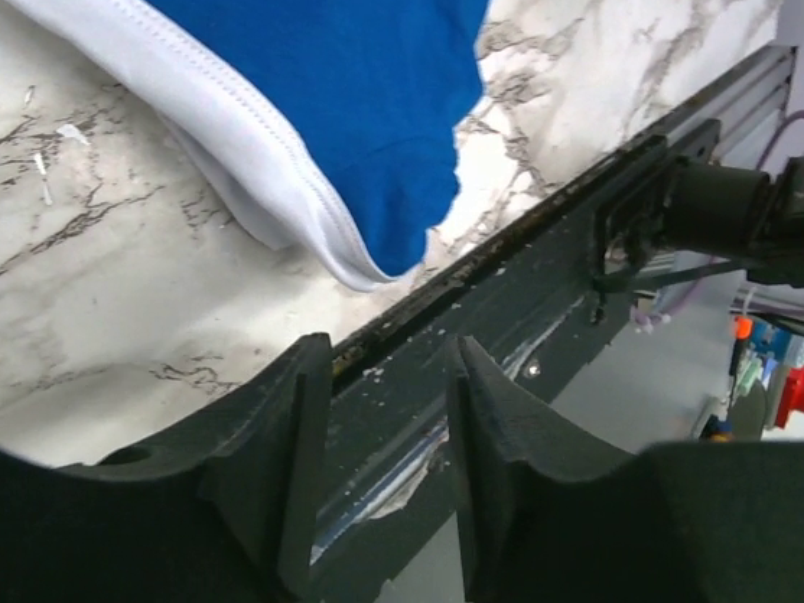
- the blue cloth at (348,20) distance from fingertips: 9.8 centimeters
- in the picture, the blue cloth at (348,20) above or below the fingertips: above
